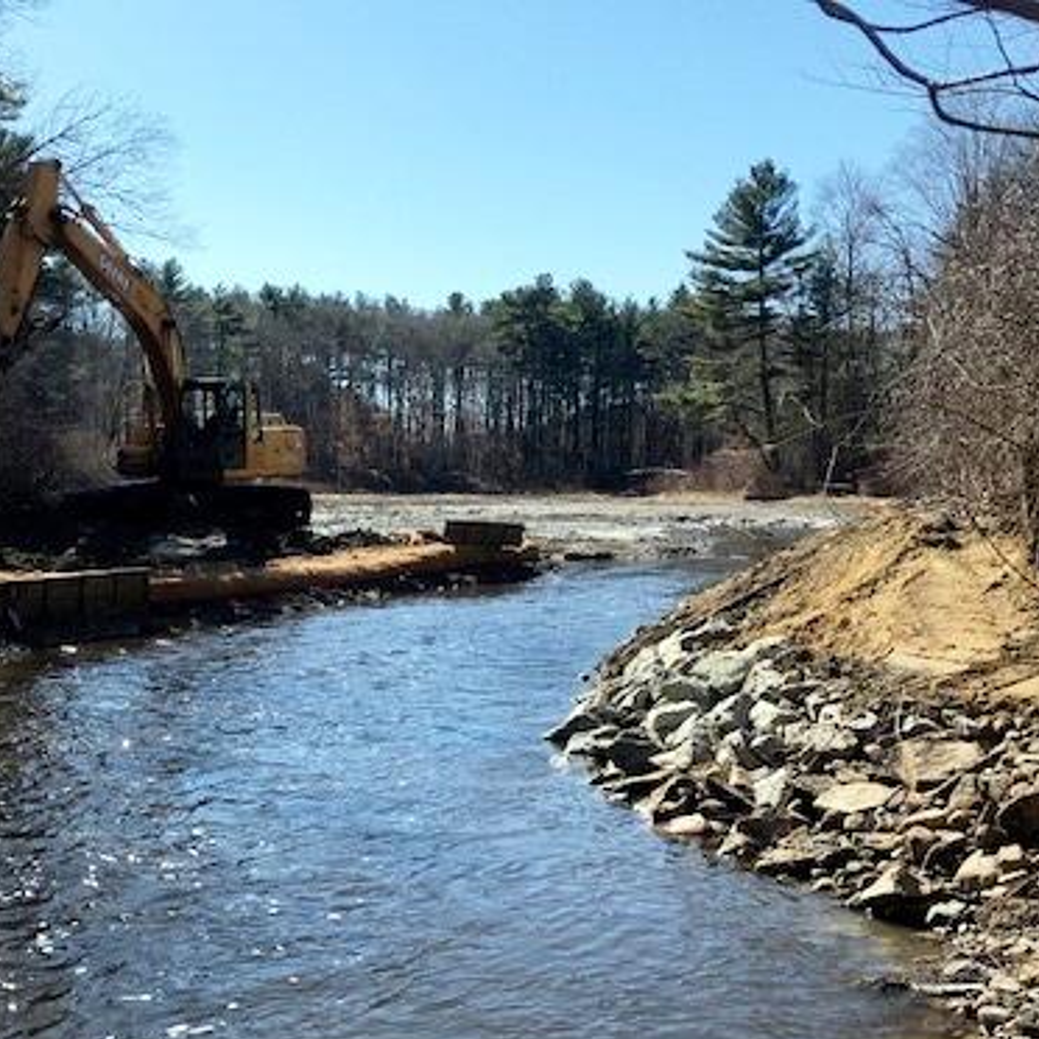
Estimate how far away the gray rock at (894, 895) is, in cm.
689.5
